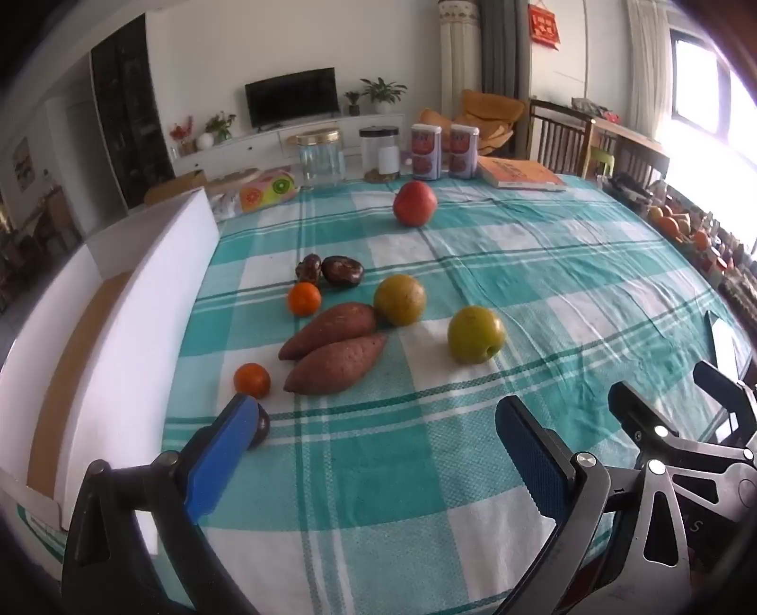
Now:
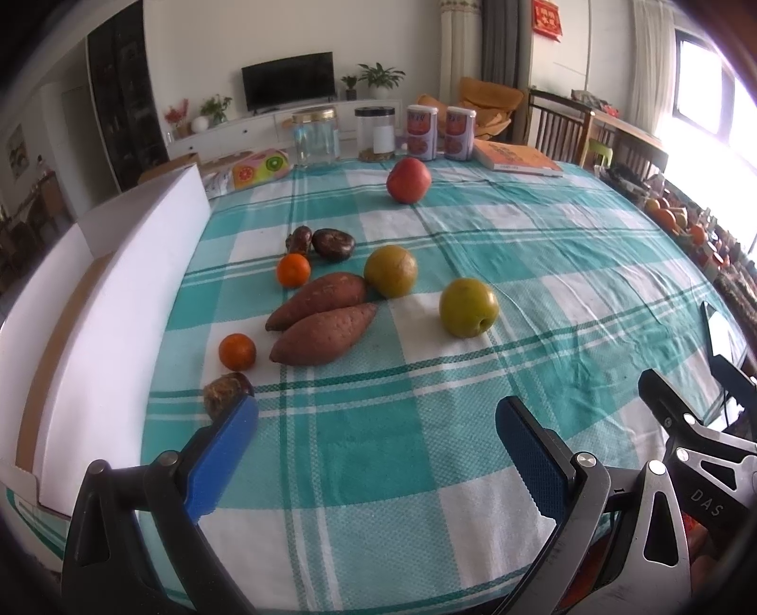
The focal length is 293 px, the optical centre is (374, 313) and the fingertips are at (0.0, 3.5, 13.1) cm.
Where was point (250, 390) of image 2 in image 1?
[265, 419]
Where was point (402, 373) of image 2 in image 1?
[412, 401]
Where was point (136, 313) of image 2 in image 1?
[150, 343]
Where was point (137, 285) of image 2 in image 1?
[151, 315]
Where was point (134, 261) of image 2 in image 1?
[147, 288]
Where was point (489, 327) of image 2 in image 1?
[496, 352]
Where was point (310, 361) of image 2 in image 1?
[324, 390]
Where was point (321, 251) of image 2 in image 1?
[331, 279]
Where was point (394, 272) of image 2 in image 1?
[403, 302]
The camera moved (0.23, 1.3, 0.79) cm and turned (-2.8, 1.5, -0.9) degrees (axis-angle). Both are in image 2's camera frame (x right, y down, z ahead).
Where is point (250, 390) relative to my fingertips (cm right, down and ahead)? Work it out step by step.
Match in image 1: (265, 419)
Lens distortion: too large to triangulate
Depth ≈ 19.7 cm
Right of the camera ≈ -9.2 cm
Down from the camera ≈ 5.7 cm
Offset = (right, down, depth) − fingertips = (-9.2, 5.7, 19.7) − (0.0, 3.5, 13.1) = (-9.2, 2.2, 6.6) cm
Is that point where the fingertips would close? no
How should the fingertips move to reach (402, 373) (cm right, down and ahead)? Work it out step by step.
Match in image 1: (412, 401)
Lens distortion: too large to triangulate
Depth ≈ 22.3 cm
Right of the camera = (x − centre x) × depth ÷ focal length = (402 − 374) × 22.3 ÷ 293 = 2.1 cm
Down from the camera = (y − centre y) × depth ÷ focal length = (373 − 313) × 22.3 ÷ 293 = 4.6 cm
Offset = (right, down, depth) − fingertips = (2.1, 4.6, 22.3) − (0.0, 3.5, 13.1) = (2.1, 1.1, 9.2) cm
Is that point where the fingertips would close? no
